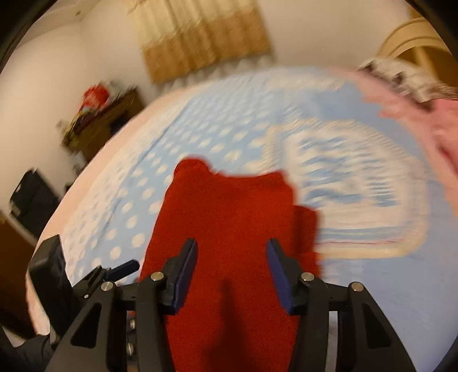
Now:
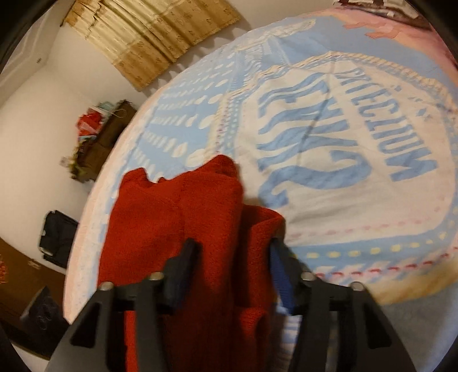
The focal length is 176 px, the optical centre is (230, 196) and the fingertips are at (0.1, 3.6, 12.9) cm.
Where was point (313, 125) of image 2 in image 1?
[335, 169]
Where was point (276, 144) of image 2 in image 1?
[312, 175]
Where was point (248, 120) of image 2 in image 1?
[292, 153]
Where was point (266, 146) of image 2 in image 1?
[305, 174]
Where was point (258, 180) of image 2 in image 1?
[302, 193]
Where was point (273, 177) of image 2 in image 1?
[310, 193]
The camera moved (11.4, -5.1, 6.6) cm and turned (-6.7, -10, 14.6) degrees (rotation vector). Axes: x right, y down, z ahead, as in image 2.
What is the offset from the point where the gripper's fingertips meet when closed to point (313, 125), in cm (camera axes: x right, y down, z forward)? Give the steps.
Match in image 1: (335, 169)
Lens distortion: too large to triangulate
Depth by eye ≈ 13.8 cm
Right of the camera ≈ 7.5 cm
Down from the camera ≈ -6.5 cm
From the fingertips = (right, down, depth) - fingertips = (7.5, -6.5, 13.8) - (0.1, 3.6, 12.9) = (7.4, -10.1, 0.9) cm
Would the fingertips close on that exact spot? no
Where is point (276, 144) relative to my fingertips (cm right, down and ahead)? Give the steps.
Match in image 1: (312, 175)
Lens distortion: too large to triangulate
Depth by eye ≈ 15.3 cm
Right of the camera ≈ 4.2 cm
Down from the camera ≈ -4.8 cm
From the fingertips = (right, down, depth) - fingertips = (4.2, -4.8, 15.3) - (0.1, 3.6, 12.9) = (4.1, -8.4, 2.4) cm
Would the fingertips close on that exact spot? no
